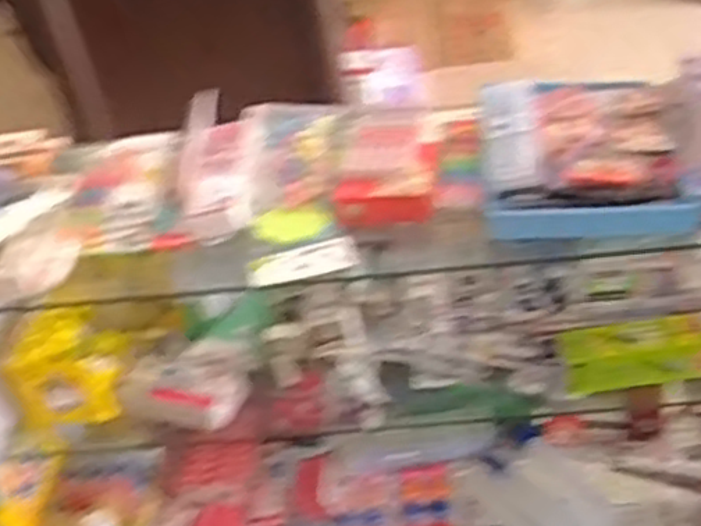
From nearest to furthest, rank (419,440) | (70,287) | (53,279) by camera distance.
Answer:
(53,279) < (70,287) < (419,440)

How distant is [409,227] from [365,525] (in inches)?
15.05

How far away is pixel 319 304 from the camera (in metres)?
0.950

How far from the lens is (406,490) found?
1101mm

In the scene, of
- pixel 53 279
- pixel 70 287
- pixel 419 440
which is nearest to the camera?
pixel 53 279

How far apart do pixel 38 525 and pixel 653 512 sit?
3.102 ft

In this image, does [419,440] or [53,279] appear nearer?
[53,279]

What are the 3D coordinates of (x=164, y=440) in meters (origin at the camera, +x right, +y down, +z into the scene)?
(-0.217, 0.211, 1.087)

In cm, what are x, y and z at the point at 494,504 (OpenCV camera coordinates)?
(16.9, 28.1, 103.0)

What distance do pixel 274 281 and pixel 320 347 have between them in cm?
14.4

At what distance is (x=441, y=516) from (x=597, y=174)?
1.558 ft

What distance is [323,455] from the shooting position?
1082 mm

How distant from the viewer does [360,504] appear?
1.076 metres

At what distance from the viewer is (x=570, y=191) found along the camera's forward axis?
2.674 ft

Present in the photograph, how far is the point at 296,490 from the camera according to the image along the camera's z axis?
107.0 cm

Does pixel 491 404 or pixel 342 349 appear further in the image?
pixel 491 404

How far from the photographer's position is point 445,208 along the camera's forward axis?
0.867 metres

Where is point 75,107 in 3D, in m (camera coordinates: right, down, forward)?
(-0.789, -0.449, 2.709)

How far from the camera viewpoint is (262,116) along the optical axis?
3.372 feet

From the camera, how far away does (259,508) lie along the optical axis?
3.549 ft

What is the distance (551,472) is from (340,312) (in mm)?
344

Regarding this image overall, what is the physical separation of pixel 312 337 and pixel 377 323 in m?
0.072
